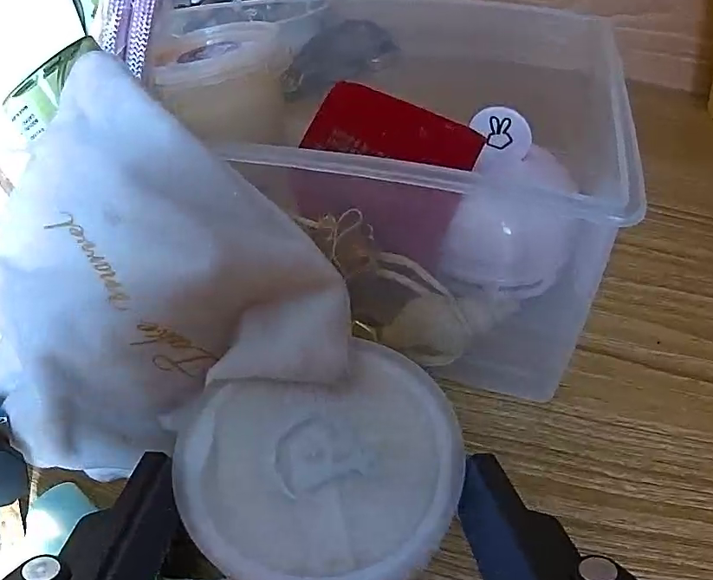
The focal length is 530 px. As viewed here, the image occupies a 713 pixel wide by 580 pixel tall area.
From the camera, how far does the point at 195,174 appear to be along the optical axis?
115mm

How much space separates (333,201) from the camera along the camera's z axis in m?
0.122

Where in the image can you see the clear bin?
[619, 189]

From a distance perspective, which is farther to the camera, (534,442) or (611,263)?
(611,263)

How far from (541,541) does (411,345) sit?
0.081 metres

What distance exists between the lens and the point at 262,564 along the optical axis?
0.093m

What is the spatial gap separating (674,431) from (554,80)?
163 millimetres

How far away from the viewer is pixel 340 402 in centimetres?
11.9

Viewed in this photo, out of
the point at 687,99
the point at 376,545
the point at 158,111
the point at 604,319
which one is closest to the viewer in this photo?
the point at 376,545

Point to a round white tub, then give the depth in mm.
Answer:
(314,493), 104 mm

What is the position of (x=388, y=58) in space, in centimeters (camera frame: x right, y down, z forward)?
(1.7, -11.6, 24.9)

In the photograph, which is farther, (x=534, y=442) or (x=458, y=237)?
(x=534, y=442)

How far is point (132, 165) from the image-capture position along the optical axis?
11.4cm

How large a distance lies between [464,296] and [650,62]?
0.299 metres

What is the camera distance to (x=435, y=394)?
11.9 centimetres

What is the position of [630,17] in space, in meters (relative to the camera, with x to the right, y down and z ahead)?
(0.187, -0.186, 0.292)

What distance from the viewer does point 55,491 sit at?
0.406 feet

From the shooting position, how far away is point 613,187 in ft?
0.347

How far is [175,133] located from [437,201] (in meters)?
0.061
